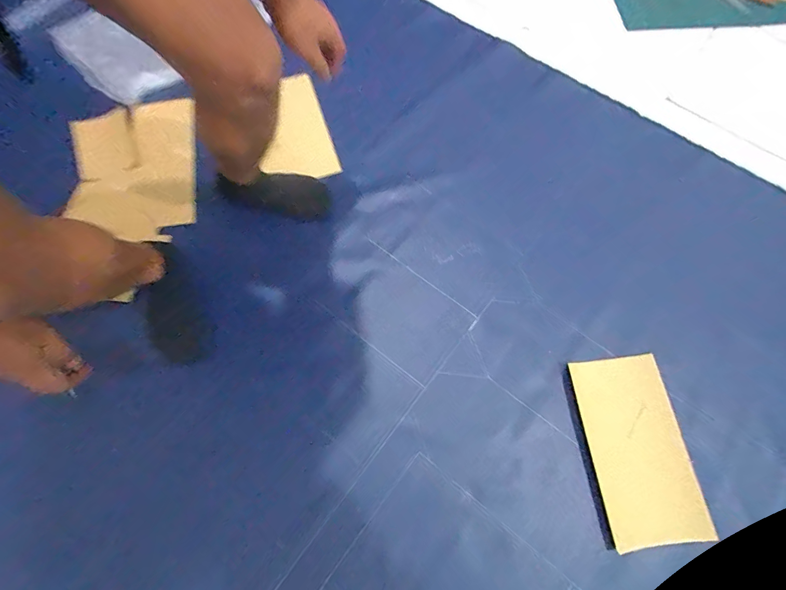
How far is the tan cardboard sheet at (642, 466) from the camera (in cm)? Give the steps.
Edge pixels: (617, 357), (666, 545)
Real size ≈ 32.9 cm
Apparent size = sqrt((666 - 617)^2 + (545 - 357)^2) = 194 px
Focal length ≈ 370 px
Distance = focal length * real size / apparent size = 370 * 32.9 / 194 = 62.7 cm
